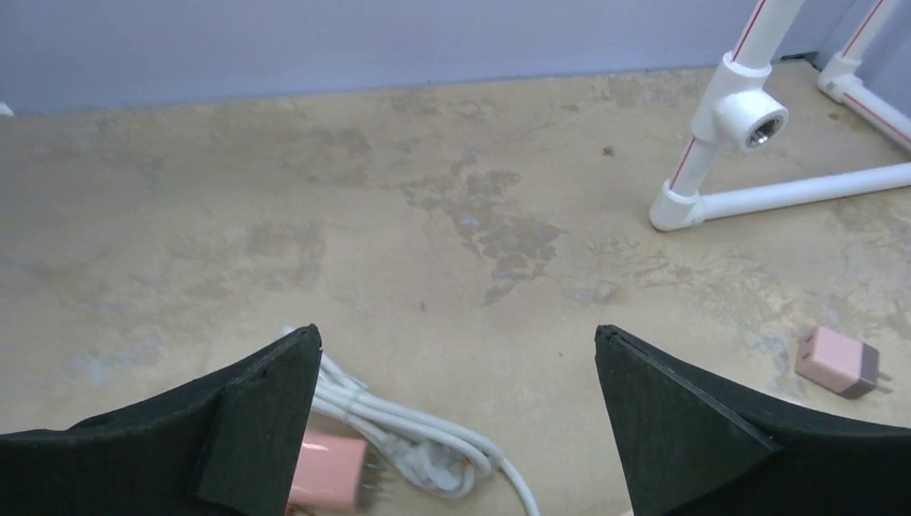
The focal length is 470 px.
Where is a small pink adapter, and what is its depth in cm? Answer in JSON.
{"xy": [839, 360], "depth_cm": 35.7}
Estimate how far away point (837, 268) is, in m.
0.448
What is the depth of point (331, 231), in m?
0.445
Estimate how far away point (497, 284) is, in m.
0.417
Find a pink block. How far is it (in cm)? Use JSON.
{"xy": [327, 473], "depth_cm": 29.0}
